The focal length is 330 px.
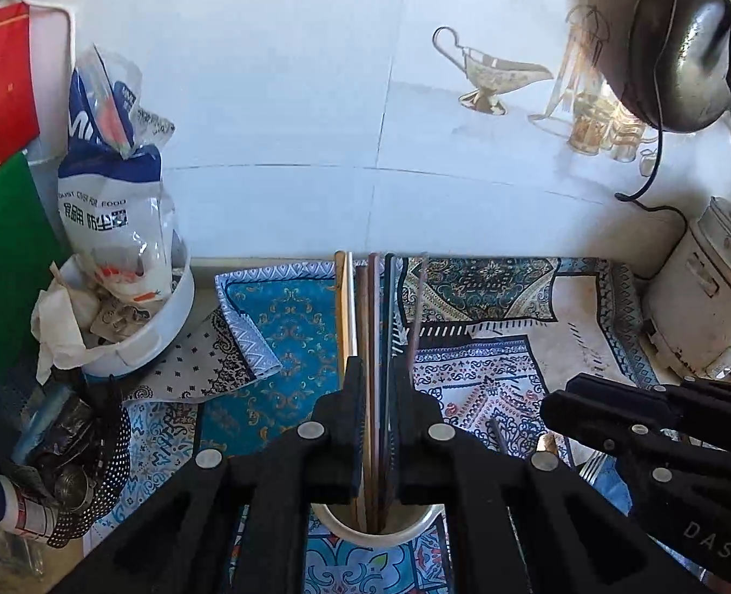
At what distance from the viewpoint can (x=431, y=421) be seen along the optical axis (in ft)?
0.29

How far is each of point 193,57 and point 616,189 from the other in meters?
0.53

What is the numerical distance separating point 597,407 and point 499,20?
1.047ft

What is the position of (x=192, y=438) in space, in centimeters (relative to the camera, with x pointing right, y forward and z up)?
(-17.5, 28.3, -14.4)

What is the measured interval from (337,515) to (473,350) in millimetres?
265

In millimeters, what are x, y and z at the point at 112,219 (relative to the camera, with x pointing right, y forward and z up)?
(-208, 208, 60)

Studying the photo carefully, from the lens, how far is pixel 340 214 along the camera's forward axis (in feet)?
1.21

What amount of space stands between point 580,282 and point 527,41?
1.232 ft

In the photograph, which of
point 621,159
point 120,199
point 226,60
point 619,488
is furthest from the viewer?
point 621,159

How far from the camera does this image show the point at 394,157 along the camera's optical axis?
1.049ft

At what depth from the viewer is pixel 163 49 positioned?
0.20m

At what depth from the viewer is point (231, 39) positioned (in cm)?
21.3

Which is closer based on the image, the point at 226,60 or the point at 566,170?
the point at 226,60

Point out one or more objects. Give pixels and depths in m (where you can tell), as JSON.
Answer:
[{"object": "fork", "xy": [594, 468], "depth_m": 0.284}, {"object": "pan", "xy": [683, 59]}, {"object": "black perforated strainer", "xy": [93, 470]}, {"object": "cup", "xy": [407, 527], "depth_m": 0.179}, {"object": "rice cooker", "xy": [716, 286]}]

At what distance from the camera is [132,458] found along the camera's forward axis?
25.1 cm

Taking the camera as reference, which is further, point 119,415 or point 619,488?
point 619,488

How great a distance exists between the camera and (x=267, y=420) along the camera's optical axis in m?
0.31

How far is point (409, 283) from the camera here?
43.1cm
